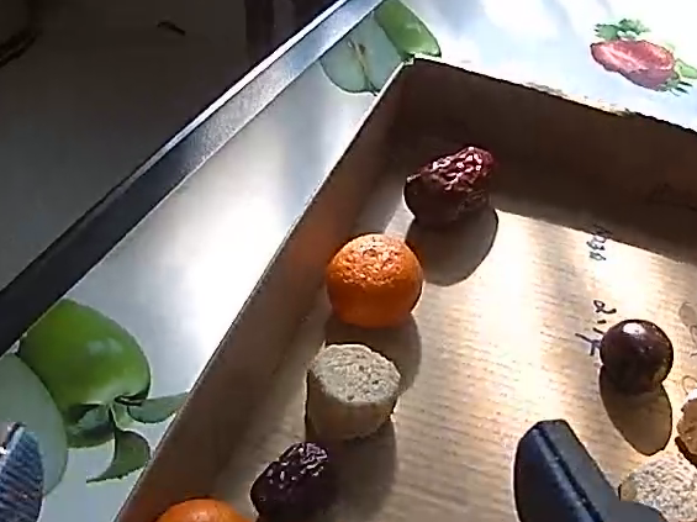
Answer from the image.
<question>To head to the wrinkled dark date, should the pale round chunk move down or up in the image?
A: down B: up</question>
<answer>A</answer>
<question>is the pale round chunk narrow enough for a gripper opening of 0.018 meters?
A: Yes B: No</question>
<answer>B</answer>
